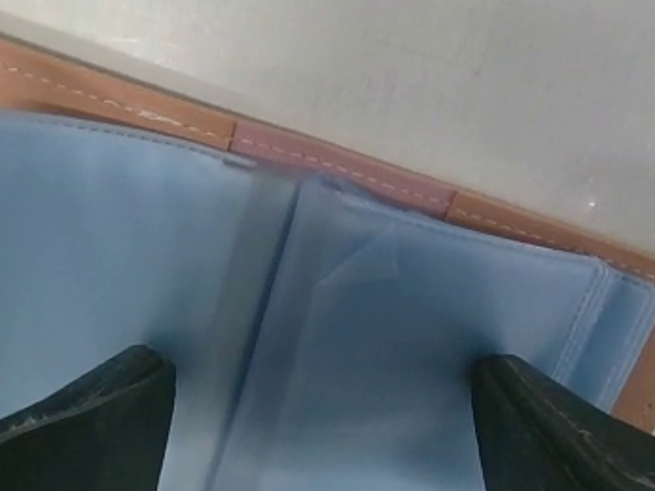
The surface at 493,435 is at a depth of 13.3 cm.
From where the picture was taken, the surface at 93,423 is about 10.2 cm away.
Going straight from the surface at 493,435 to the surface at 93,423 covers 7.0 cm.
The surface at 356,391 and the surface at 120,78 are 7.4 cm apart.
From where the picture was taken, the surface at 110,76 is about 13.7 cm away.
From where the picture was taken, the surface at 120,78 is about 13.8 cm away.
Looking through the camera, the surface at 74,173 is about 13.2 cm away.
